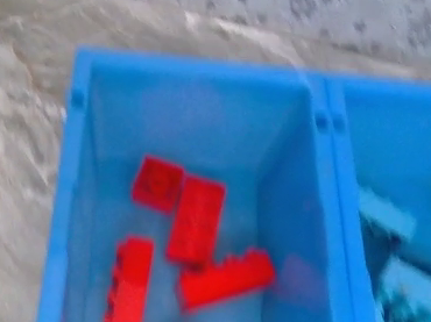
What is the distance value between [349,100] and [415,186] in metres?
0.141

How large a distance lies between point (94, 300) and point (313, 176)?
169mm

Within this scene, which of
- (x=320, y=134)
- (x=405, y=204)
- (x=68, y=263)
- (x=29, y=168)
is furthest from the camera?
(x=405, y=204)

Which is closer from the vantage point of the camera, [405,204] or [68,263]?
[68,263]

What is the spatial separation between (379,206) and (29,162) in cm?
26.7

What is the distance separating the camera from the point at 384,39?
0.466 metres

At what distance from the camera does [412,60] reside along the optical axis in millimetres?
483

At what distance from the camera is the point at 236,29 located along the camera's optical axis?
449mm

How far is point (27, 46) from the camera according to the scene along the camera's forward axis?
15.61 inches

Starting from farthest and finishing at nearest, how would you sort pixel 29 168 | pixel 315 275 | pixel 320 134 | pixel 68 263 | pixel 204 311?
pixel 29 168 → pixel 204 311 → pixel 320 134 → pixel 315 275 → pixel 68 263

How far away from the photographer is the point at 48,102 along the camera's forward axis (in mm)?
374

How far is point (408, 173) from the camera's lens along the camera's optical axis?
1.284 ft

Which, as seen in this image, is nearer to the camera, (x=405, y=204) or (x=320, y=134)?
(x=320, y=134)

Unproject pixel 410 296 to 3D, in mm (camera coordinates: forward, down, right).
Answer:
(295, 86, 122)

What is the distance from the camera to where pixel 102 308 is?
11.96 inches

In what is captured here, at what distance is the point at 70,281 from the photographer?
0.733ft

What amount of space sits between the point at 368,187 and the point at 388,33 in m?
0.161

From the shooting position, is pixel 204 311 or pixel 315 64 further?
pixel 315 64

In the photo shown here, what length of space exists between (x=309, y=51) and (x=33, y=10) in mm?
263

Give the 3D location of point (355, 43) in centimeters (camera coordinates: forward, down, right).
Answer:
(47.4, -11.5, 13.7)

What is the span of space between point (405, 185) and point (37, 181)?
301 millimetres

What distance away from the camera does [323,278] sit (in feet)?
0.783

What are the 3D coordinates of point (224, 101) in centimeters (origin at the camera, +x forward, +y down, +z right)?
(29.9, -3.8, 0.5)
